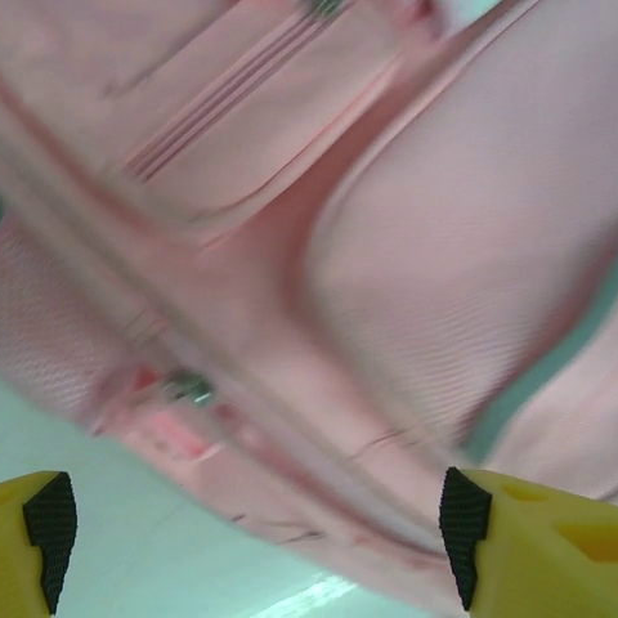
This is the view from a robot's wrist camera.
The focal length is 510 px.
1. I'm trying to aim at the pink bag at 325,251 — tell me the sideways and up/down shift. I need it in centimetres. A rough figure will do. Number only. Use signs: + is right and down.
(2, -2)
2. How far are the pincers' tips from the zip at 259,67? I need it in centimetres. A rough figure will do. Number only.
14
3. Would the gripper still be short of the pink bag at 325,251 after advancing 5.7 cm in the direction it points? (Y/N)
Y.
